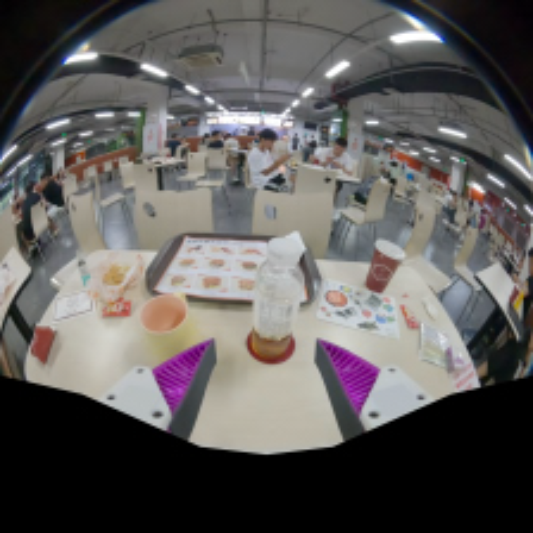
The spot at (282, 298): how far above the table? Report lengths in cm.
14.7 centimetres

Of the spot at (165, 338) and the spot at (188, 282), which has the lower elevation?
the spot at (188, 282)

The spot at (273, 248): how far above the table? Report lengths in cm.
20.7 centimetres

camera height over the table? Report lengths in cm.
32.9 centimetres

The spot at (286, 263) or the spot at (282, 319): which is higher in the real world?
the spot at (286, 263)

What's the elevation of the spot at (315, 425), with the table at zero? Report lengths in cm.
0.0 centimetres

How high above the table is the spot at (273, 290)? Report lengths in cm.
15.7 centimetres

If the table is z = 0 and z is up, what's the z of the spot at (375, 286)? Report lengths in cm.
1.6 centimetres

